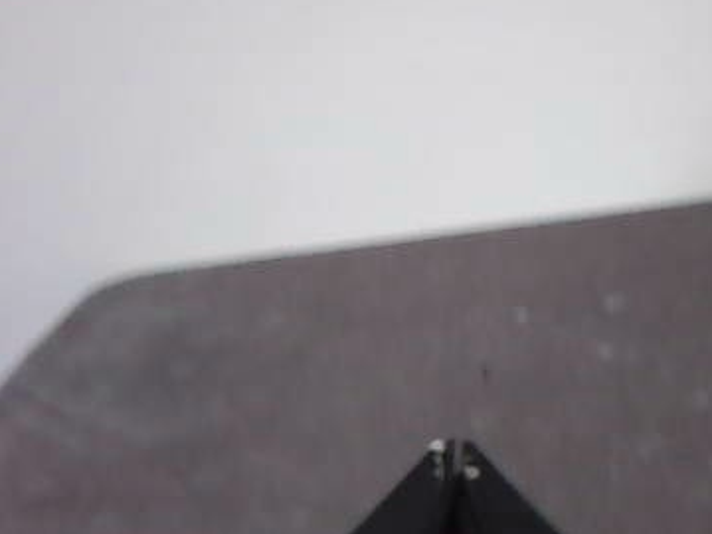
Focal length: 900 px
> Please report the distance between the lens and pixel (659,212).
The camera is 0.777 metres from pixel (659,212).
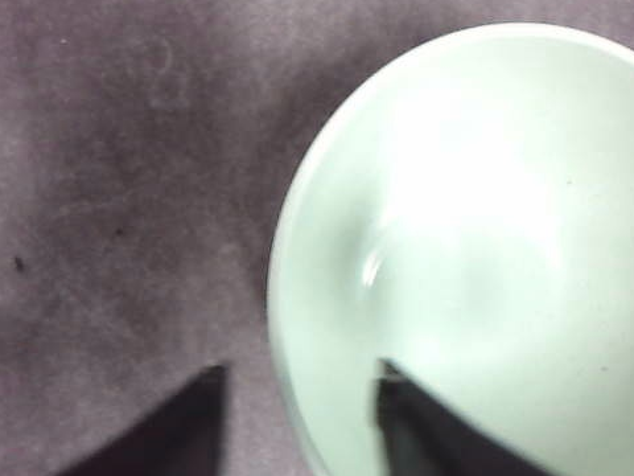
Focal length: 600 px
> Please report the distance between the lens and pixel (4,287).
The camera is 0.174 metres from pixel (4,287).
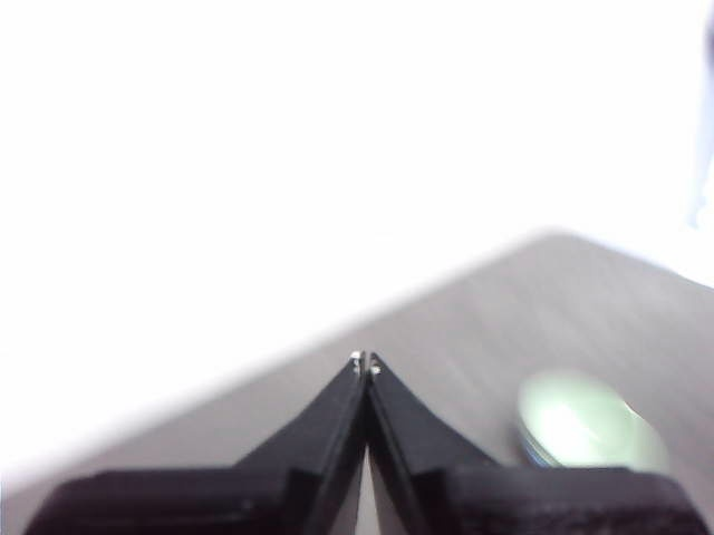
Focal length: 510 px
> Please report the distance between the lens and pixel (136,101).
The camera is 0.642 metres from pixel (136,101).
